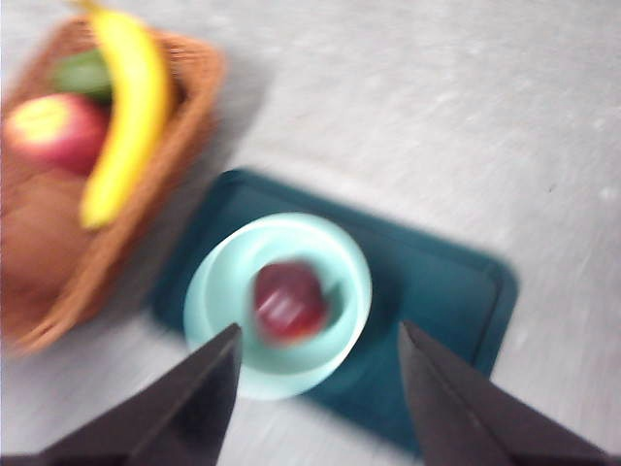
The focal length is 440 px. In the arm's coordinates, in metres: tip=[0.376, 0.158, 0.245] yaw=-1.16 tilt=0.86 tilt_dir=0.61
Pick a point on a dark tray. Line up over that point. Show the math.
Dark tray: at (451, 288)
Where the gripper would land: (383, 405)
Gap right in the image ~ 0.056 m
Gap up in the image ~ 0.080 m
Image right, in the arm's axes = (cos(yaw), sin(yaw)) = (cos(-1.16), sin(-1.16)) = (0.399, -0.917)
Image up, in the arm's axes = (-sin(yaw), cos(yaw)) = (0.917, 0.399)
Move = gap right * image right + gap up * image up = 0.056 * (0.399, -0.917) + 0.080 * (0.917, 0.399) = (0.096, -0.019) m
New position = tip + move = (0.376, 0.158) + (0.096, -0.019) = (0.472, 0.139) m
Distance to move = sqrt(0.096**2 + (-0.019)**2) = 0.098 m
Lined up before moving (within 0.02 m)? 0.098 >= 0.02, so no
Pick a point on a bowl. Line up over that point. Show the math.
Bowl: at (275, 373)
Where the gripper would land: (383, 405)
Gap right in the image ~ -0.066 m
Gap up in the image ~ 0.017 m
Image right, in the arm's axes = (cos(yaw), sin(yaw)) = (cos(-1.16), sin(-1.16)) = (0.399, -0.917)
Image up, in the arm's axes = (-sin(yaw), cos(yaw)) = (0.917, 0.399)
Move = gap right * image right + gap up * image up = -0.066 * (0.399, -0.917) + 0.017 * (0.917, 0.399) = (-0.011, 0.067) m
New position = tip + move = (0.376, 0.158) + (-0.011, 0.067) = (0.365, 0.225) m
Distance to move = sqrt((-0.011)**2 + 0.067**2) = 0.068 m
Lined up before moving (within 0.02 m)? 0.068 >= 0.02, so no
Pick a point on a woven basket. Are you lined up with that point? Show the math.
Woven basket: at (61, 267)
Where the gripper would land: (383, 405)
Gap right in the image ~ -0.273 m
Gap up in the image ~ 0.115 m
Image right, in the arm's axes = (cos(yaw), sin(yaw)) = (cos(-1.16), sin(-1.16)) = (0.399, -0.917)
Image up, in the arm's axes = (-sin(yaw), cos(yaw)) = (0.917, 0.399)
Move = gap right * image right + gap up * image up = -0.273 * (0.399, -0.917) + 0.115 * (0.917, 0.399) = (-0.003, 0.296) m
New position = tip + move = (0.376, 0.158) + (-0.003, 0.296) = (0.373, 0.454) m
Distance to move = sqrt((-0.003)**2 + 0.296**2) = 0.296 m
Lined up (within 0.02 m)? 0.296 >= 0.02, so no
